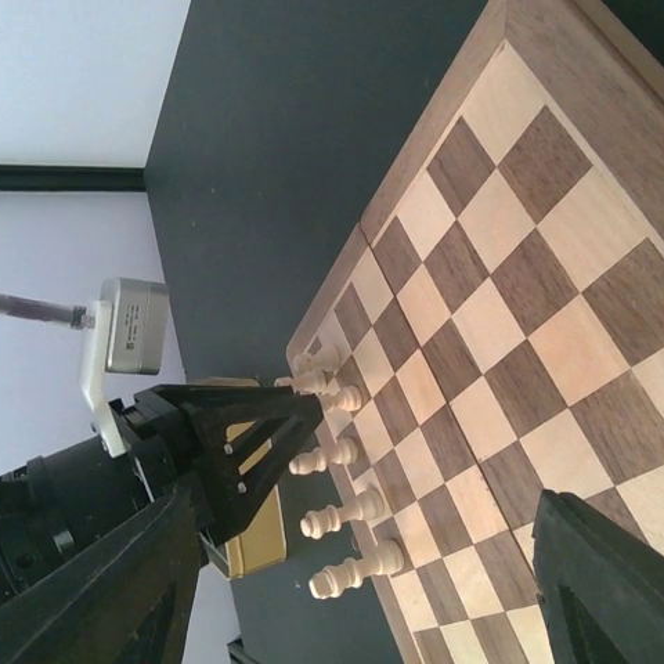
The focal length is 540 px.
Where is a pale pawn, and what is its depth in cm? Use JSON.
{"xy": [385, 559], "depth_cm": 30.1}
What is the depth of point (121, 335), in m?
0.233
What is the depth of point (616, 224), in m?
0.174
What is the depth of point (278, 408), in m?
0.277
